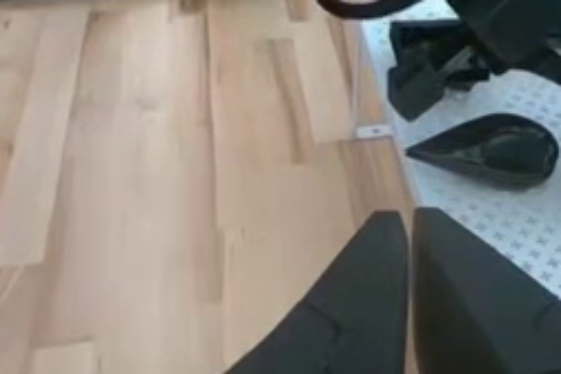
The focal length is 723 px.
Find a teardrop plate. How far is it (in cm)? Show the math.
Pixel: (493, 147)
Edge pixels: (445, 131), (556, 166)
Apparent span = sqrt((556 - 445)^2 + (166 - 131)^2) = 116 px
Actual span ≈ 7.1 cm
Depth = focal length * actual span / apparent span = 723 * 7.1 / 116 = 44.3 cm
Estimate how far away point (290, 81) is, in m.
0.746
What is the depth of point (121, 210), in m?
0.610
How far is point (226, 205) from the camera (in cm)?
61.6
